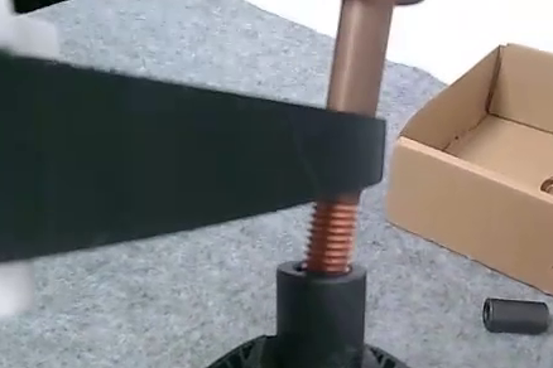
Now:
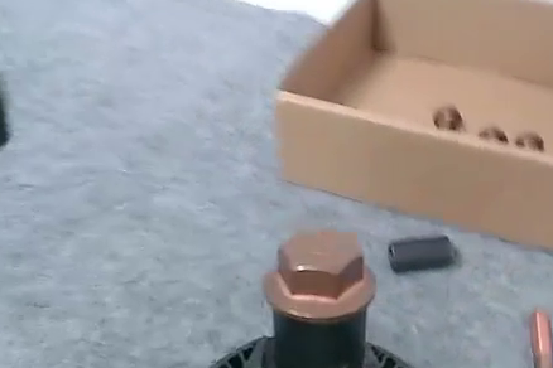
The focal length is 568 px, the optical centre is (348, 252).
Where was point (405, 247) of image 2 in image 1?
[502, 306]
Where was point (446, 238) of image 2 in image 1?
[544, 305]
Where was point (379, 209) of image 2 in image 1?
[476, 265]
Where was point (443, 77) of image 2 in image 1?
out of view
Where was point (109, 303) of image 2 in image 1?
[209, 308]
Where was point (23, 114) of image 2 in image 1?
hidden
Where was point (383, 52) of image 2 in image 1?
[498, 116]
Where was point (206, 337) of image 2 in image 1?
hidden
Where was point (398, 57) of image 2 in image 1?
[512, 123]
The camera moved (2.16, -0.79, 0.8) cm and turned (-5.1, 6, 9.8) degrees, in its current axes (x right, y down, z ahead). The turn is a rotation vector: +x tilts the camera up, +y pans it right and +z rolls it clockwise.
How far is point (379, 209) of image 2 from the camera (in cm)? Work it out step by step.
Match in image 1: (476, 265)
Lens distortion: small
With the camera's turn undone = (476, 265) rotated by (5.1, -6, -9.8) degrees = (411, 198)
Disparity in x = 411 − 379 = 32 px
Pixels from centre = 411 − 348 = 63 px
Depth = (focal length × move right − pixels from centre × move ahead) / disparity = (568 × 2.16 − 63 × 0.8) / 32 = (1226.88 − 50.4) / 32 = 1176.48 / 32 = 36.8 cm
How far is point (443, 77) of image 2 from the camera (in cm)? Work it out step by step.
Match in image 1: out of view, so can't triangulate
Depth by eye ≈ 46.4 cm
